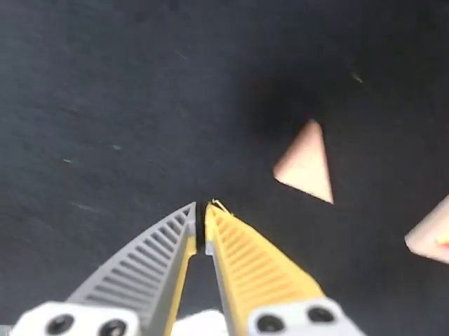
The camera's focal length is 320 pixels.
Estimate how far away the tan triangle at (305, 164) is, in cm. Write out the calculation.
Physical span ≈ 2.6 cm
Edges: (274, 169), (326, 161)
Span in pixels = √((326 − 274)² + (169 − 161)²) = 53 px
Distance from the camera = focal length × physical span / span in pixels = 320 × 2.6 / 53 = 15.7 cm
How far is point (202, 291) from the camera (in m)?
0.231
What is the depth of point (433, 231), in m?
0.193
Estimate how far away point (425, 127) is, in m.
0.151
